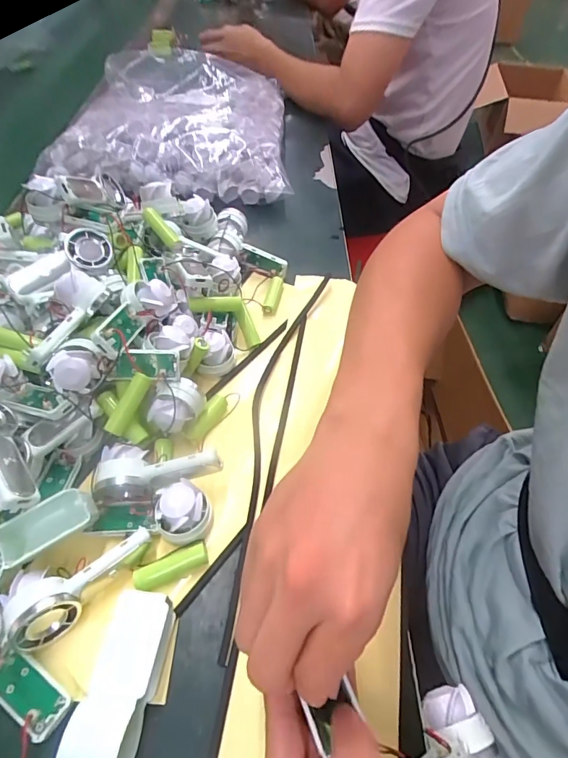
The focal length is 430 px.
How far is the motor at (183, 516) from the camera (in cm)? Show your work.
Edge pixels: (183, 479), (183, 545)
Physical size ≈ 4.7 cm
Size in pixels = 545 − 479 = 66 px
Depth = focal length × physical size ÷ size in pixels = 430 × 4.7 ÷ 66 = 30.6 cm
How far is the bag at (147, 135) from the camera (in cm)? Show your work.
Edge pixels: (36, 166), (293, 190)
Physical size ≈ 38.3 cm
Size in pixels = √((293 − 36)² + (190 − 166)²) = 258 px
Depth = focal length × physical size ÷ size in pixels = 430 × 38.3 ÷ 258 = 63.8 cm
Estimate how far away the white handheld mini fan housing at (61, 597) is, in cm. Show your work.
Edge pixels: (0, 614), (150, 538)
Physical size ≈ 10.9 cm
Size in pixels = √((150 − 0)² + (614 − 538)²) = 168 px
Depth = focal length × physical size ÷ size in pixels = 430 × 10.9 ÷ 168 = 27.9 cm
